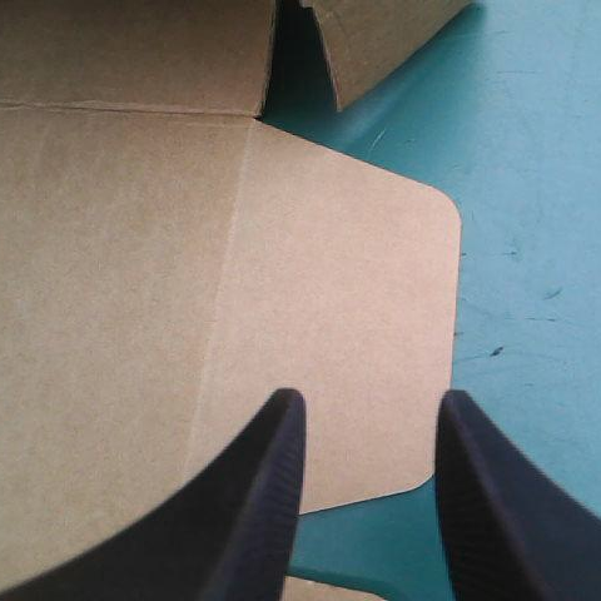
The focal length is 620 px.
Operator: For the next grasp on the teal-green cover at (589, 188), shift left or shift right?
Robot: I'd say right.
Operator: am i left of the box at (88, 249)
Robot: No.
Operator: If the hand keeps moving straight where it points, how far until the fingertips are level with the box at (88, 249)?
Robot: 6.1 inches from the fingertips.
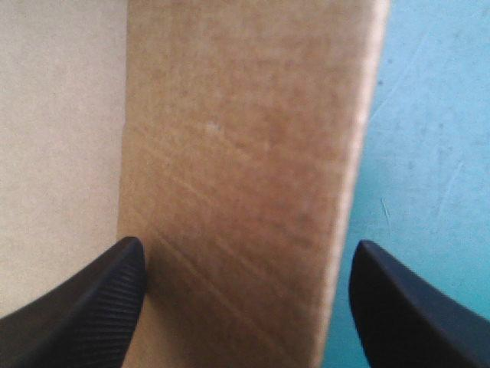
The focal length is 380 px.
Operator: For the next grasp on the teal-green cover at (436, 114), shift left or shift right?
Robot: I'd say right.
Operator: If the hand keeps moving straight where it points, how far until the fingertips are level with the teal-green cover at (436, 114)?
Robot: 2.2 inches from the fingertips.
